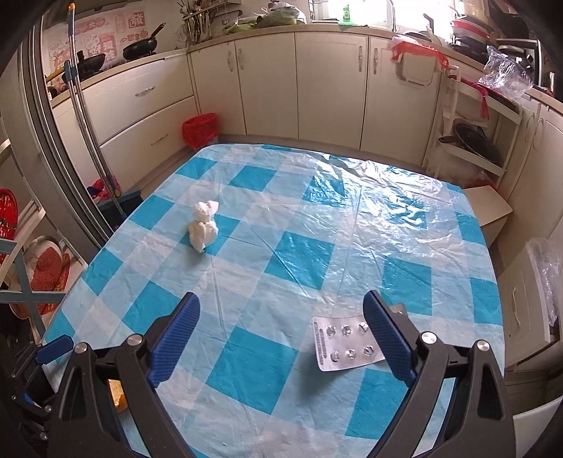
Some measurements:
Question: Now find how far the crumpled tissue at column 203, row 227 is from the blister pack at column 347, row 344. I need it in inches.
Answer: approximately 6.8 inches

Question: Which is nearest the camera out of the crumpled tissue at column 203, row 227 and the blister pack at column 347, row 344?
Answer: the blister pack

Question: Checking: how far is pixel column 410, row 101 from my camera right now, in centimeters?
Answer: approximately 75.5 centimeters

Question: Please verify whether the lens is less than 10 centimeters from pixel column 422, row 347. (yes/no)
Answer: yes

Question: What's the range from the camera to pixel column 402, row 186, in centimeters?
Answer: approximately 27.7 centimeters

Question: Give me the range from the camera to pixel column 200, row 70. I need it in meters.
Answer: approximately 1.031 meters

